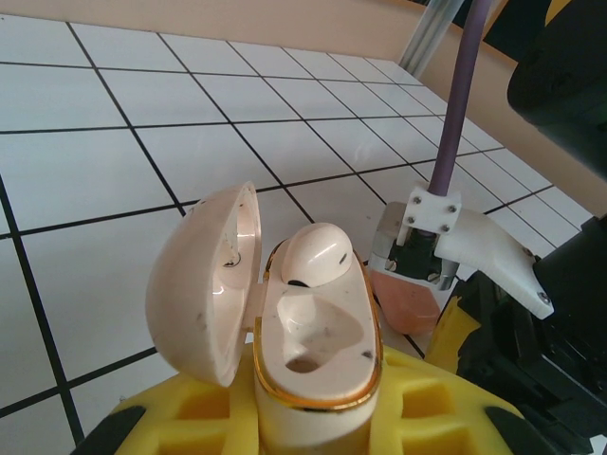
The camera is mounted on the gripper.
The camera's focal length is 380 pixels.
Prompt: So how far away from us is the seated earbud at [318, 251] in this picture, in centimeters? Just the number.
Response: 8.0

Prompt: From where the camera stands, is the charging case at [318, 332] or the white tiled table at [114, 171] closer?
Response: charging case

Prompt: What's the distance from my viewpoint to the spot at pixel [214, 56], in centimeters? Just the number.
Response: 48.3

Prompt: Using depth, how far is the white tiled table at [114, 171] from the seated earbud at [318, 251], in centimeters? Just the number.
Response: 25.0

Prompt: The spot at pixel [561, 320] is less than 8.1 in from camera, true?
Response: Yes.

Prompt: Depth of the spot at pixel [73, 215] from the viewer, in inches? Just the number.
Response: 9.4

